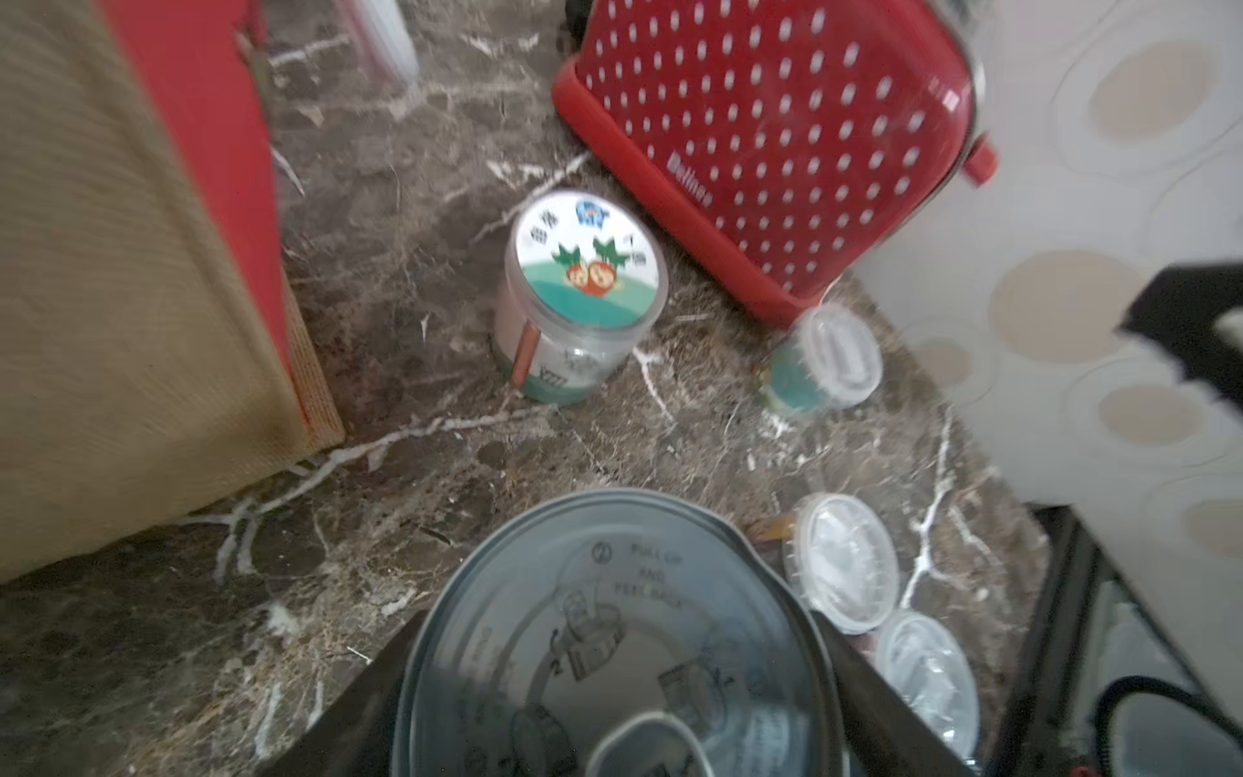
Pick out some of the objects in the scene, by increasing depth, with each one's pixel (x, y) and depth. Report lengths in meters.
- small clear plastic container: [583, 281]; 0.211 m
- small clear plastic container: [918, 656]; 0.240 m
- small clear plastic container: [839, 558]; 0.241 m
- red polka dot toaster: [778, 142]; 0.273 m
- small clear plastic container: [830, 359]; 0.301 m

